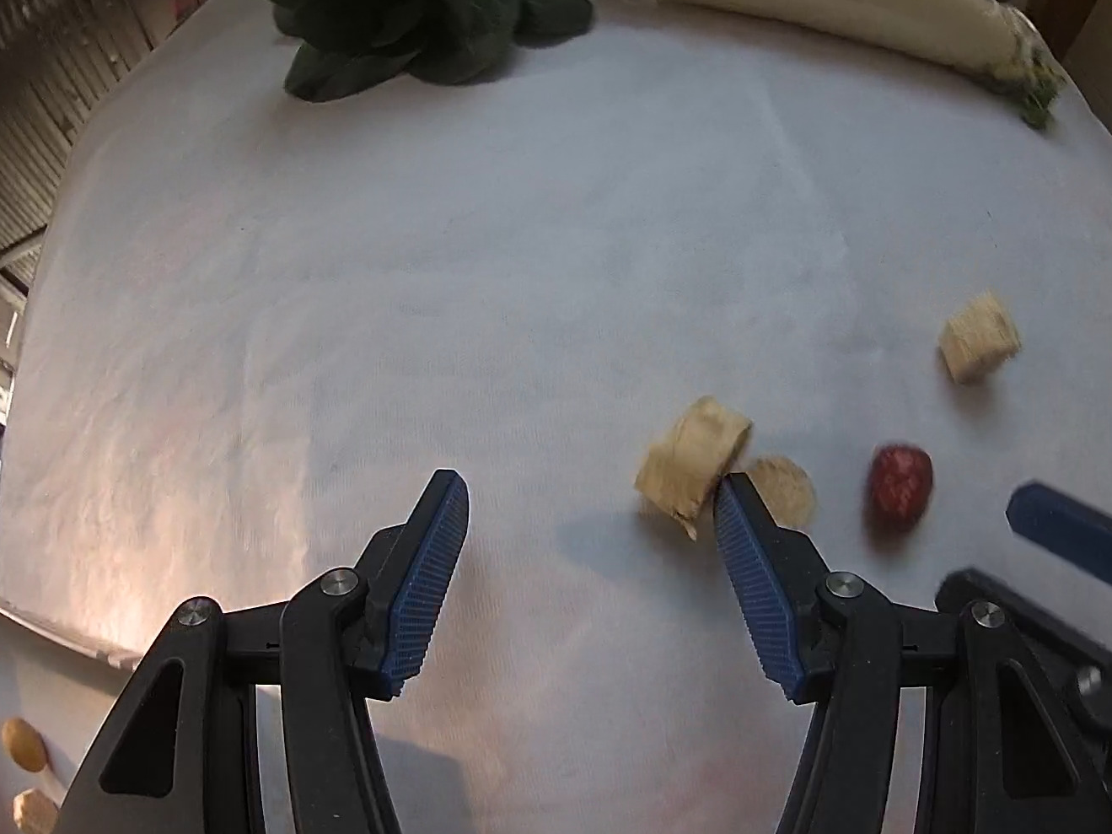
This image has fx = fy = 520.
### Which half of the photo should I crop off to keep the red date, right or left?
Left.

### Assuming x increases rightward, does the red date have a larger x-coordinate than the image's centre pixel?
Yes.

